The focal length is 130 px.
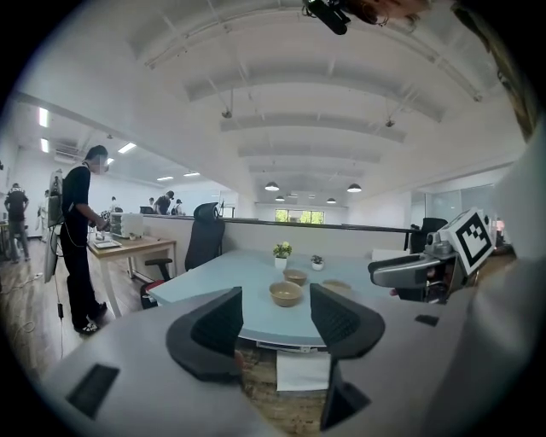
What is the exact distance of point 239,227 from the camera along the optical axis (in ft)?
3.64

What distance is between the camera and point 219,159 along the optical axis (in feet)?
11.58

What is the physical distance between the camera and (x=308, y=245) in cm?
102.8

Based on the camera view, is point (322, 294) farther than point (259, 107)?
No

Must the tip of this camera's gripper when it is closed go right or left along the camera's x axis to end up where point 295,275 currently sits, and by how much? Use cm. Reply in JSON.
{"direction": "right", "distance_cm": 9.4}

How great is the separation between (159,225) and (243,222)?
108.1 centimetres

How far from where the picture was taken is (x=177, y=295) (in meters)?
0.35

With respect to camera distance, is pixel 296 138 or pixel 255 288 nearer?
pixel 255 288

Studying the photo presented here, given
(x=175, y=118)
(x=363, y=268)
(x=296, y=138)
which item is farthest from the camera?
(x=296, y=138)

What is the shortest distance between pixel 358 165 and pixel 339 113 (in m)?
2.20

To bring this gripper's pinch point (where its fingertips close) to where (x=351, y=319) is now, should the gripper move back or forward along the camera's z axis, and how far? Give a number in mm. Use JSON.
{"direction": "back", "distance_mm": 55}

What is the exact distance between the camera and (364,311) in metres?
0.05

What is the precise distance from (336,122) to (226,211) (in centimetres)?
499.2

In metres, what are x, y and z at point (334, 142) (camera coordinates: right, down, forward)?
(1.831, -2.321, 3.341)

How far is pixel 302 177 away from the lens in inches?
206.77

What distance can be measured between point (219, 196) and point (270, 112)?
388.4cm

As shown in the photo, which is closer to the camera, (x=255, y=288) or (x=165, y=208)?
(x=255, y=288)

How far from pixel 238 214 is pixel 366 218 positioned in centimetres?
536.8

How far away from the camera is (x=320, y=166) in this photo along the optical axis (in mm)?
4474

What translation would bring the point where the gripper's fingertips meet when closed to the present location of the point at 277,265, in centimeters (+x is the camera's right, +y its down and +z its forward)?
(1.2, 20.6, 59.8)

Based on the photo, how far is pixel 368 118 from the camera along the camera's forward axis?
224.8 cm

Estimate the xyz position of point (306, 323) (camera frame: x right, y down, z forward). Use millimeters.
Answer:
(90, 290, 294)

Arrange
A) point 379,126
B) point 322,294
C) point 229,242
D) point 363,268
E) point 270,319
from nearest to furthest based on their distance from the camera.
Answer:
point 322,294, point 270,319, point 363,268, point 229,242, point 379,126

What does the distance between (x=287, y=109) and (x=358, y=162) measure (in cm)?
296.4

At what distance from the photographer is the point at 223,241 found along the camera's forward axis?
44.51 inches

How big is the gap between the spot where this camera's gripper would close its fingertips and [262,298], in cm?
38.9

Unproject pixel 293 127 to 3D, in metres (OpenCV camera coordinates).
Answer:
(0.545, -2.558, 3.103)
